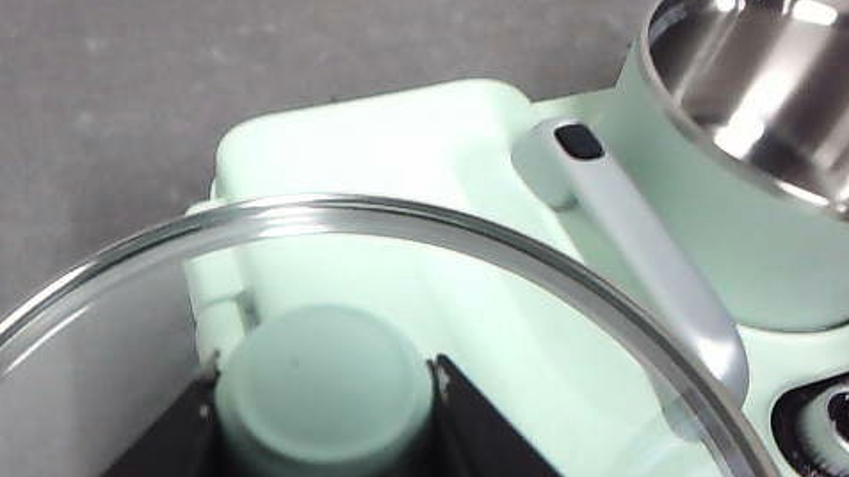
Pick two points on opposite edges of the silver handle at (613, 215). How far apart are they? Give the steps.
Actual span ~ 12.2 cm
Edge pixels: (532, 131), (745, 351)
Span in pixels = sqrt((745 - 532)**2 + (351 - 131)**2) = 306 px
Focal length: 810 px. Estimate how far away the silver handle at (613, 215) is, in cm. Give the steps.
Depth = focal length * actual span / span in pixels = 810 * 12.2 / 306 = 32.3 cm
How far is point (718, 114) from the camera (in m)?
0.450
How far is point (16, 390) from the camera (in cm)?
16.5
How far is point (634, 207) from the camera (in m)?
0.325
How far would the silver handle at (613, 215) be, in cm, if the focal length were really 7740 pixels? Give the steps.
Depth = focal length * actual span / span in pixels = 7740 * 12.2 / 306 = 308.6 cm
